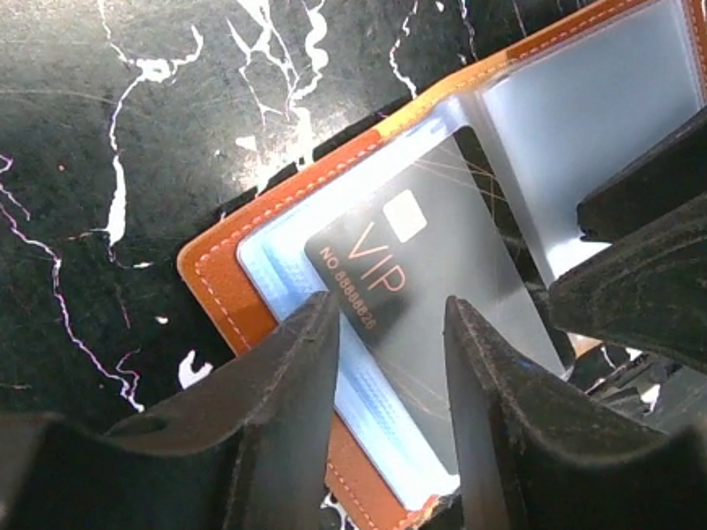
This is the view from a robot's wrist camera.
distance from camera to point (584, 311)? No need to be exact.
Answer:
15 cm
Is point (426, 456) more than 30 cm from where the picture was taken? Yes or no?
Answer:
no
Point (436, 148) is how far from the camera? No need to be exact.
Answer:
16 cm
